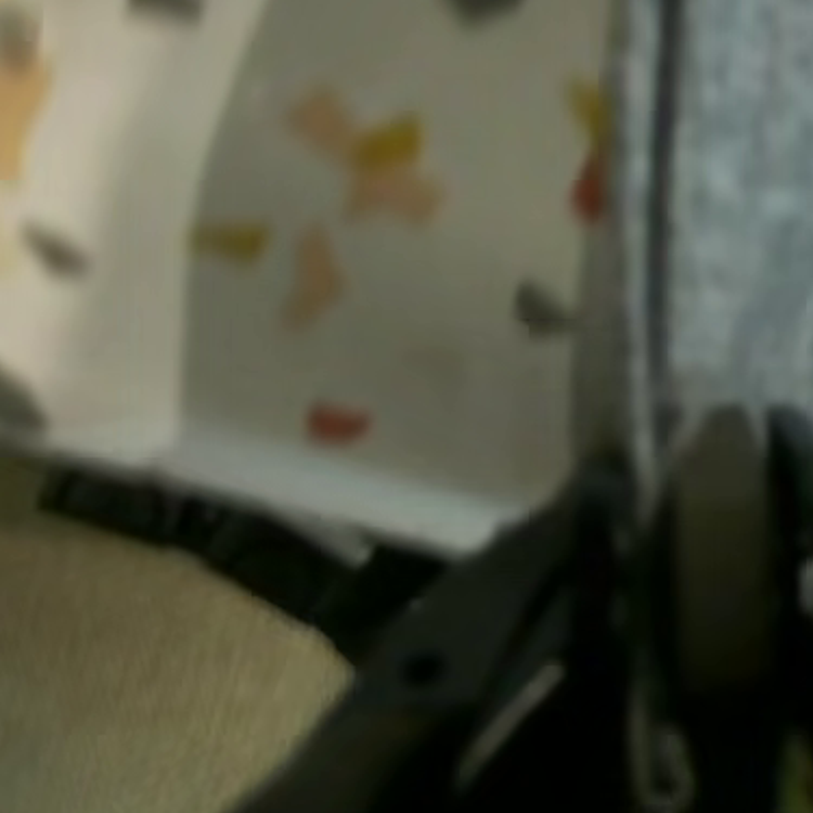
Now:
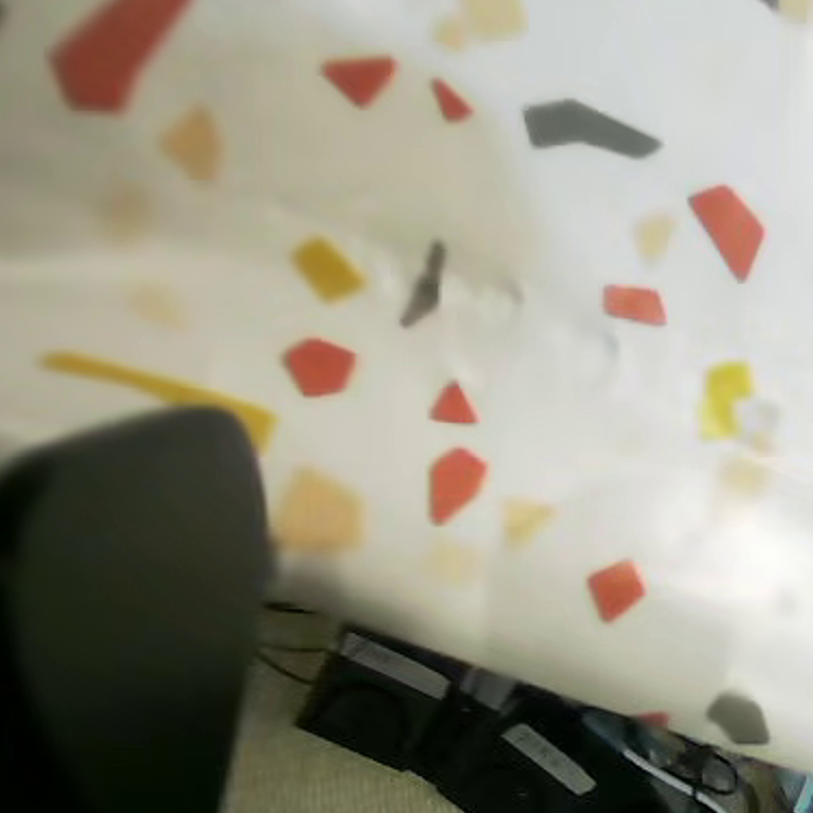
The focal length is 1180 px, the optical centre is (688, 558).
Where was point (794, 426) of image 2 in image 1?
[62, 32]
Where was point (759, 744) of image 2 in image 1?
[38, 428]
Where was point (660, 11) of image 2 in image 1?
out of view
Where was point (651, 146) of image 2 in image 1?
out of view
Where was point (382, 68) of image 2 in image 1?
out of view
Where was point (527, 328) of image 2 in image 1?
out of view
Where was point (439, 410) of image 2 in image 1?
out of view
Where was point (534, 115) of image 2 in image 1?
out of view
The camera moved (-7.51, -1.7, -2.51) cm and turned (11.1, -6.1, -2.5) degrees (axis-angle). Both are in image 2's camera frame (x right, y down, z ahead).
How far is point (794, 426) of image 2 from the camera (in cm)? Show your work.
In image 1: (62, 32)
Lens distortion: small
With the camera's turn undone = (62, 32) rotated by (-11.1, 6.1, 2.5) degrees = (264, 284)
Shift in x = 264 − 794 = -530 px
Pixels from centre = 264 − 688 = -424 px
Depth = (focal length × move right − pixels from centre × move ahead) ÷ shift = (1180 × (-7.51) − (-424) × (-2.51)) ÷ (-530) = (-8861.8 − 1064.24) ÷ (-530) = -9926.04 ÷ (-530) = 18.7 cm
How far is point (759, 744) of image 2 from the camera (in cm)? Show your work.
In image 1: (38, 428)
Lens distortion: small
With the camera's turn undone = (38, 428) rotated by (-11.1, 6.1, 2.5) degrees = (197, 634)
Shift in x = 197 − 759 = -562 px
Pixels from centre = 197 − 688 = -491 px
Depth = (focal length × move right − pixels from centre × move ahead) ÷ shift = (1180 × (-7.51) − (-491) × (-2.51)) ÷ (-562) = (-8861.8 − 1232.41) ÷ (-562) = -10094.21 ÷ (-562) = 18.0 cm
